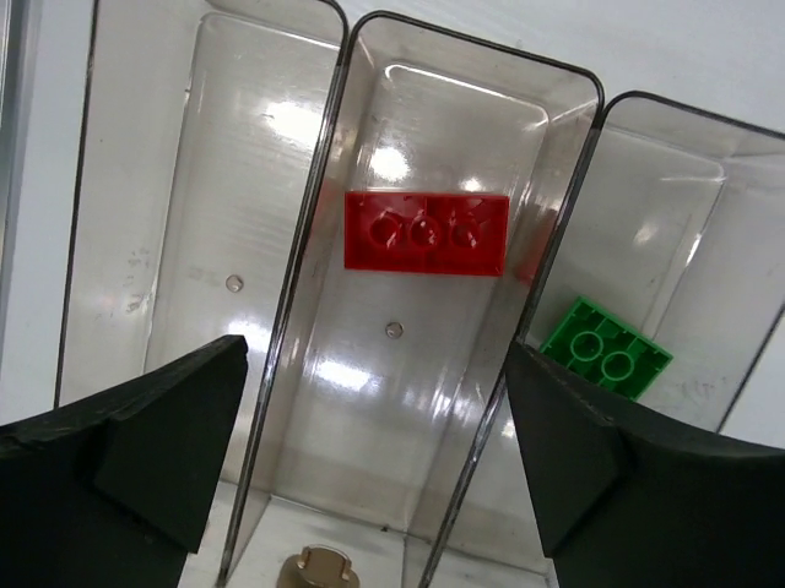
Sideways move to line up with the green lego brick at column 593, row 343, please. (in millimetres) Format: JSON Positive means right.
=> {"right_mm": 87}
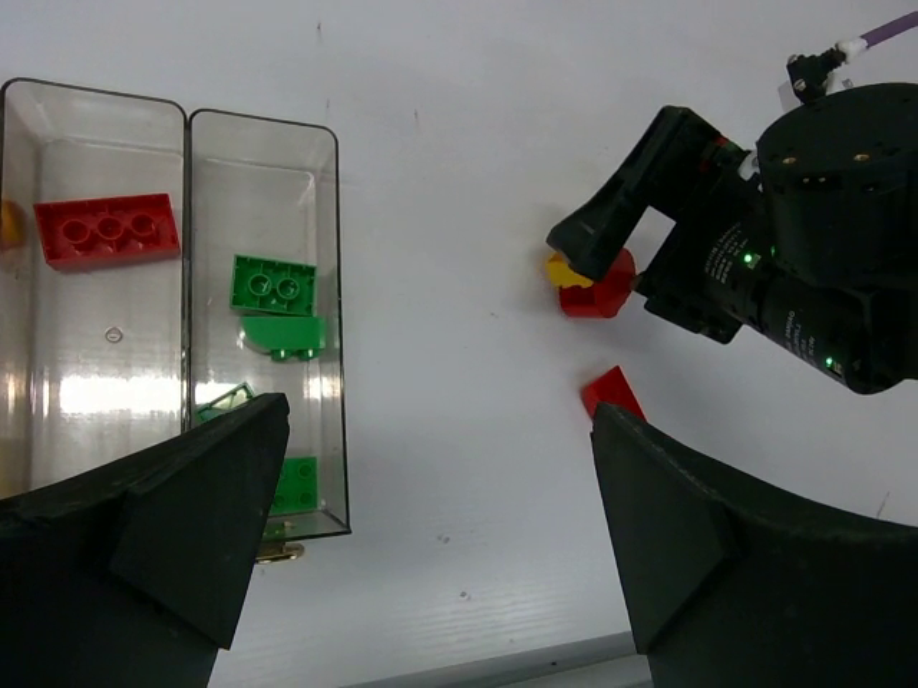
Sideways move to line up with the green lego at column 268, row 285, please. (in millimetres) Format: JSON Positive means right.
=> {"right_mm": -108}
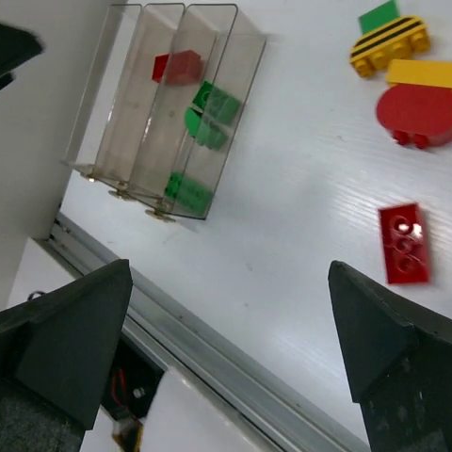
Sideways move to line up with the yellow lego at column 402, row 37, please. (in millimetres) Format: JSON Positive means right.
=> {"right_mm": 135}
